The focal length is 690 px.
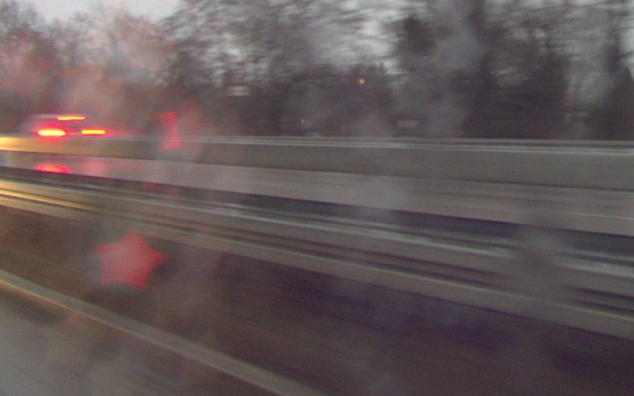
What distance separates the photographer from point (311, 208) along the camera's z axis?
10805 mm

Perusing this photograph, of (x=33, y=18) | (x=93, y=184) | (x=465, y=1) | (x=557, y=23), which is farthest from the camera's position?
(x=33, y=18)

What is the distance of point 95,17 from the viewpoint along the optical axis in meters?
46.7

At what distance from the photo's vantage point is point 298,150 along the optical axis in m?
32.1

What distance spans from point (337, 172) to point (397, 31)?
2452cm

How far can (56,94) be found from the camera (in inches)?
2141

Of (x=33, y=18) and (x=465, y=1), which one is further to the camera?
(x=33, y=18)

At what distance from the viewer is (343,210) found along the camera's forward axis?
10.6 m

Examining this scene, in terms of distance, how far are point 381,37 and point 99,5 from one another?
25.6 meters

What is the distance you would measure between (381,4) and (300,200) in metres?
16.4

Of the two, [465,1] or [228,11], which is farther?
[228,11]

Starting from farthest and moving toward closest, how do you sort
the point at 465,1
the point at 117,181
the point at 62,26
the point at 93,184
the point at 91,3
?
1. the point at 62,26
2. the point at 91,3
3. the point at 465,1
4. the point at 93,184
5. the point at 117,181

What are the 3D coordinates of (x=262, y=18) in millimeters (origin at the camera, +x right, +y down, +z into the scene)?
(-2326, -7443, 29656)

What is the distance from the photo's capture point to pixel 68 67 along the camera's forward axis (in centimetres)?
5730

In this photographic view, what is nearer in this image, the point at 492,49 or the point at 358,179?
the point at 358,179

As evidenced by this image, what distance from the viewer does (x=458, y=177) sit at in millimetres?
3870

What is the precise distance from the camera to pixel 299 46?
2979 centimetres

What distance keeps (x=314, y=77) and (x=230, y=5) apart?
286 inches

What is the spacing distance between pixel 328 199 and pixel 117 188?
499cm

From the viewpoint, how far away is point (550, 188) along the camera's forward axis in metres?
3.40

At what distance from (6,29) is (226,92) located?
36.6 metres

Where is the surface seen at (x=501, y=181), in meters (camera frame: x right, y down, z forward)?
(1.00, -0.08, 3.69)

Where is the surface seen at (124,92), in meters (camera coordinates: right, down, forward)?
(-12.48, -6.79, 47.42)
